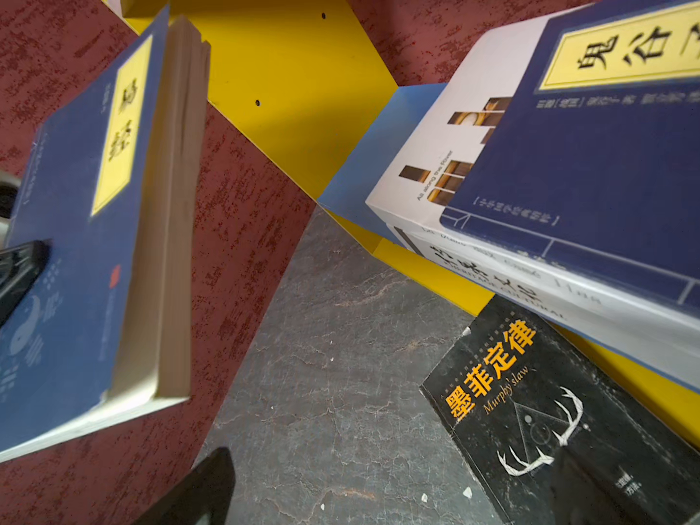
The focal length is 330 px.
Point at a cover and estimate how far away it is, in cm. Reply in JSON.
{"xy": [39, 376], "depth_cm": 12.1}
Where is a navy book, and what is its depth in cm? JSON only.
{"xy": [666, 170], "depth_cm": 12.7}
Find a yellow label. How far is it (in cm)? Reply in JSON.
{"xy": [133, 71], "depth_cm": 16.5}
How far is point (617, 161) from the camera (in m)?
0.140
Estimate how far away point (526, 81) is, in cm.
19.2
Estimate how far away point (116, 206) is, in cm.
13.0
